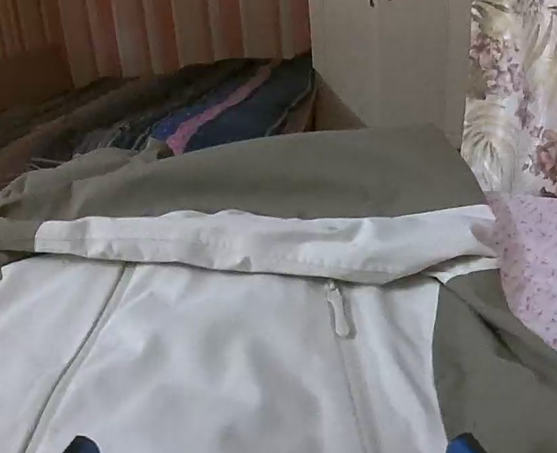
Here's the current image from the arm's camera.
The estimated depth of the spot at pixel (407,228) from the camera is 25cm.
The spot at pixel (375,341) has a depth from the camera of 22cm.
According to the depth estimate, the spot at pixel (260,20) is 287cm from the camera.
